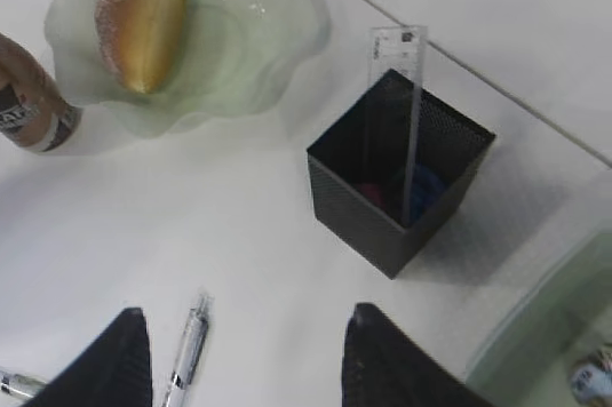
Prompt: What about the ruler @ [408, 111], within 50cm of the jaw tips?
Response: Yes

